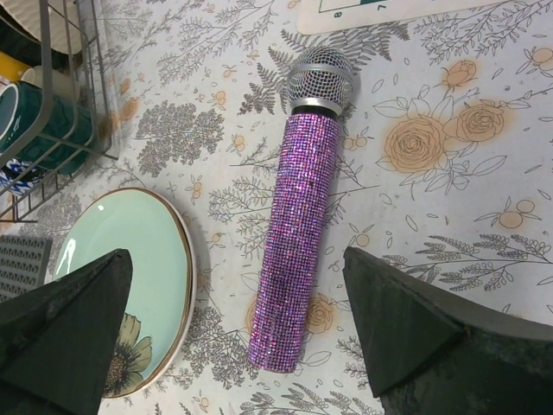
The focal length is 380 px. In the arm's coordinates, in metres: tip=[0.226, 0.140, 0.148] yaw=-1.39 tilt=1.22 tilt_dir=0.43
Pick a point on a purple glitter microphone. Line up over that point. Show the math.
Purple glitter microphone: pixel (320, 86)
Spot straight below the gripper: (351, 282)
Offset right in the picture ~ 0.002 m
Offset up in the picture ~ 0.135 m
Picture right, in the arm's axes = (cos(yaw), sin(yaw)) = (cos(-1.39), sin(-1.39)) = (0.180, -0.984)
Picture up, in the arm's axes = (-sin(yaw), cos(yaw)) = (0.984, 0.180)
Move = offset right * picture right + offset up * picture up = 0.002 * (0.180, -0.984) + 0.135 * (0.984, 0.180) = (0.133, 0.022) m
Target = tip + move = (0.226, 0.140) + (0.133, 0.022) = (0.359, 0.162) m
Length of the move = sqrt(0.133**2 + 0.022**2) = 0.135 m
Lined up before moving (within 0.02 m)? 0.135 >= 0.02, so no
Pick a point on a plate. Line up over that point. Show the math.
Plate: pixel (129, 220)
Spot straight below the gripper: (351, 282)
Offset right in the picture ~ -0.229 m
Offset up in the picture ~ 0.074 m
Picture right, in the arm's axes = (cos(yaw), sin(yaw)) = (cos(-1.39), sin(-1.39)) = (0.180, -0.984)
Picture up, in the arm's axes = (-sin(yaw), cos(yaw)) = (0.984, 0.180)
Move = offset right * picture right + offset up * picture up = -0.229 * (0.180, -0.984) + 0.074 * (0.984, 0.180) = (0.032, 0.239) m
Target = tip + move = (0.226, 0.140) + (0.032, 0.239) = (0.258, 0.379) m
Length of the move = sqrt(0.032**2 + 0.239**2) = 0.241 m
Lined up before moving (within 0.02 m)? 0.241 >= 0.02, so no
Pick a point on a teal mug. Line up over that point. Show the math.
Teal mug: pixel (17, 105)
Spot straight below the gripper: (351, 282)
Offset right in the picture ~ -0.294 m
Offset up in the picture ~ 0.185 m
Picture right, in the arm's axes = (cos(yaw), sin(yaw)) = (cos(-1.39), sin(-1.39)) = (0.180, -0.984)
Picture up, in the arm's axes = (-sin(yaw), cos(yaw)) = (0.984, 0.180)
Move = offset right * picture right + offset up * picture up = -0.294 * (0.180, -0.984) + 0.185 * (0.984, 0.180) = (0.129, 0.323) m
Target = tip + move = (0.226, 0.140) + (0.129, 0.323) = (0.355, 0.463) m
Length of the move = sqrt(0.129**2 + 0.323**2) = 0.348 m
Lined up before moving (within 0.02 m)? 0.348 >= 0.02, so no
